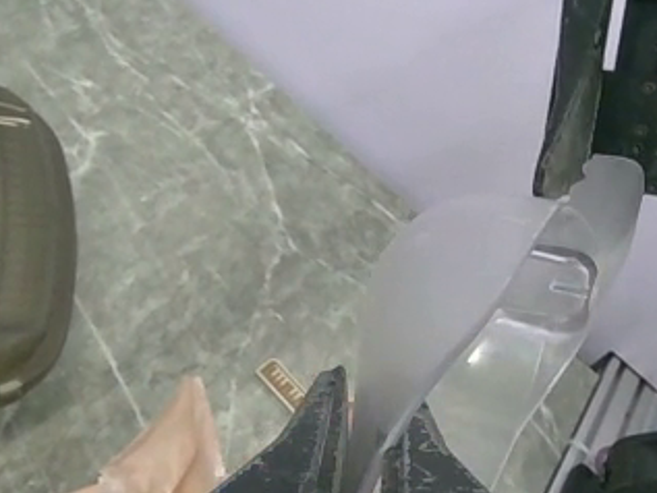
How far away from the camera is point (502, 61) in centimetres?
81.8

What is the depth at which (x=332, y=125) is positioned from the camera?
3.131 feet

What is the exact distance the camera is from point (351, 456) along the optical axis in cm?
10.2

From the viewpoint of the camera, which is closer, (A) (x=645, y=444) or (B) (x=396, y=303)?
(B) (x=396, y=303)

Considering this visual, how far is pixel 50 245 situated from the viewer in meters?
0.540

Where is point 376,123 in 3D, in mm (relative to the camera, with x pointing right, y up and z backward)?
(55, 137, -921)

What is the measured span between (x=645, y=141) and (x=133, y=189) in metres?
0.484

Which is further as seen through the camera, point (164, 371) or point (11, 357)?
point (164, 371)

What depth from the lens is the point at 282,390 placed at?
64.0cm

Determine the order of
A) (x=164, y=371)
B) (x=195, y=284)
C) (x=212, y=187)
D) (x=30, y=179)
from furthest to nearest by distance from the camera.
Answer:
1. (x=212, y=187)
2. (x=195, y=284)
3. (x=164, y=371)
4. (x=30, y=179)

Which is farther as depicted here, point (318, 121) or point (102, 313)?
point (318, 121)

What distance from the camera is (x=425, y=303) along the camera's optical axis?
0.455ft

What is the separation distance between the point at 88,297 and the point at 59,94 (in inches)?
8.83

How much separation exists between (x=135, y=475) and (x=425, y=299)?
259 millimetres

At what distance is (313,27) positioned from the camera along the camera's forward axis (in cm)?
91.5

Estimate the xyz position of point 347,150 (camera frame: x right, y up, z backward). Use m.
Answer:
(0.022, 0.106, -0.910)

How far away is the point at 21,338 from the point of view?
0.483m

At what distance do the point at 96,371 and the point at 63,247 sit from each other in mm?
95

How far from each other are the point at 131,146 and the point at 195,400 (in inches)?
16.30

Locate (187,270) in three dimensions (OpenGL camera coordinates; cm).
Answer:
(-11.5, -2.0, -68.6)

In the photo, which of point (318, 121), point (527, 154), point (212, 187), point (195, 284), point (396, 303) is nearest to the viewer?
point (396, 303)

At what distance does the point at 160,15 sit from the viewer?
2.973 feet

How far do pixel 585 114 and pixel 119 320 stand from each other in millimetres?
414
